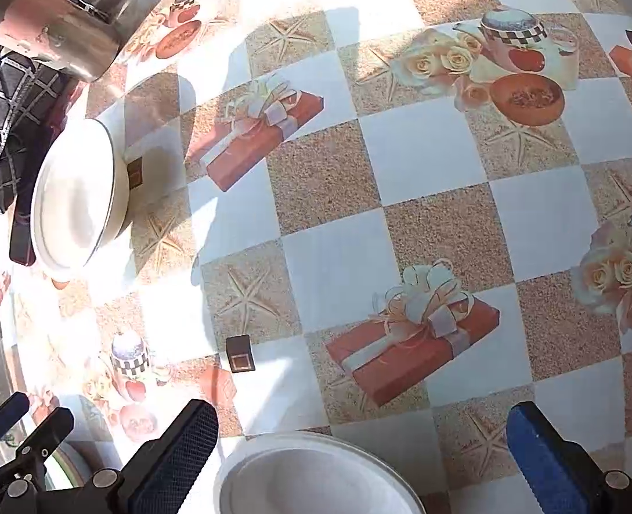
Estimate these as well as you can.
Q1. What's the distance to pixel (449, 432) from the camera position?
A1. About 0.201 m.

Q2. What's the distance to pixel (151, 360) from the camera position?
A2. About 0.271 m.

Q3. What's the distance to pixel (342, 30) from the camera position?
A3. About 0.233 m.

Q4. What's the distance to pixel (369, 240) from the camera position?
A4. About 0.222 m.

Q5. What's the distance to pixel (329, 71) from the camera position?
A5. About 0.235 m.

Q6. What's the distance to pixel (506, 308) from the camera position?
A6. About 0.195 m.

